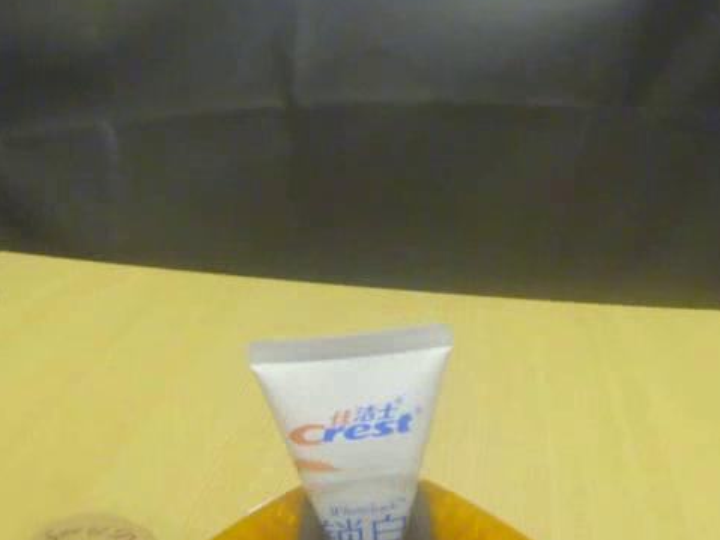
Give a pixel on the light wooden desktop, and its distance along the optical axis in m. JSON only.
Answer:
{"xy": [598, 427], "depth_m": 0.272}

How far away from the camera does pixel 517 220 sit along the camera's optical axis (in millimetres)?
465

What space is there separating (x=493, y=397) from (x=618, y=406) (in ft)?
0.298

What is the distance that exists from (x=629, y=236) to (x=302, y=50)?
1.315 ft

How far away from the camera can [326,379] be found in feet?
0.314

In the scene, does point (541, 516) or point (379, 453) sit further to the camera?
point (541, 516)

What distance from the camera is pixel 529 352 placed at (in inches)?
14.18

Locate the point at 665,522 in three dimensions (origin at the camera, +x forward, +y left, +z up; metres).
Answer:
(0.189, -0.167, -0.156)

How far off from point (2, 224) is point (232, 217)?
0.481 metres

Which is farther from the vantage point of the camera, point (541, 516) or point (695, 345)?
point (695, 345)

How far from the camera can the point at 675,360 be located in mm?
328

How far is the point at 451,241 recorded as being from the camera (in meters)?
0.493

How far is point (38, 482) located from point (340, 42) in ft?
1.641

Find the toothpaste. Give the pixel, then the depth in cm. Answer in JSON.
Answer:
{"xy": [353, 476], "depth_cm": 10.7}

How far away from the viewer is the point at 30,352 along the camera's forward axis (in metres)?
0.364

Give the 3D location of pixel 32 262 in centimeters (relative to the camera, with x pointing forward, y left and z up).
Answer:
(57.7, 47.0, 1.4)

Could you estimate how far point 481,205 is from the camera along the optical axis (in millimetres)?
469

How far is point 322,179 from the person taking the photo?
1.656 feet

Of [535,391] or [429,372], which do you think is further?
[535,391]
